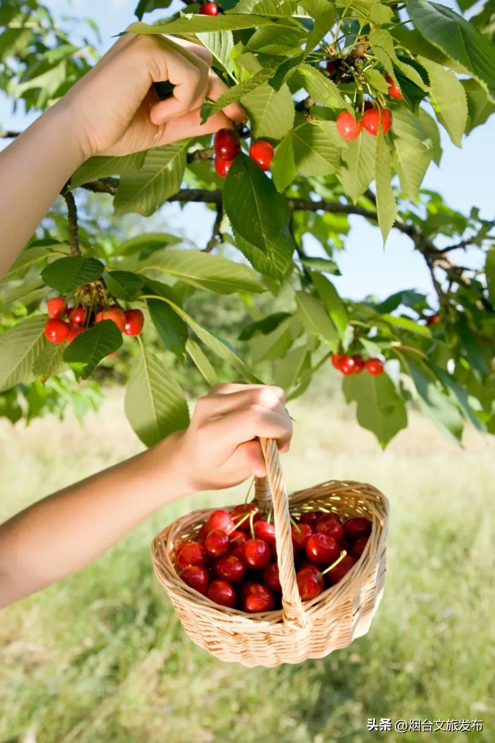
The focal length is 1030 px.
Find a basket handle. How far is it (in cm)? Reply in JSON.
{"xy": [281, 534], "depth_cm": 81.6}
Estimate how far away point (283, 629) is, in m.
0.842
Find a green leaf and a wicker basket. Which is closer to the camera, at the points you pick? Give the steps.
Green leaf: at (206, 24), depth ≈ 65.0 cm
Wicker basket: at (294, 615), depth ≈ 82.3 cm
Depths: 65.0 < 82.3
Closer: green leaf
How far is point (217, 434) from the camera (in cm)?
81.0
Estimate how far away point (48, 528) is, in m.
0.904
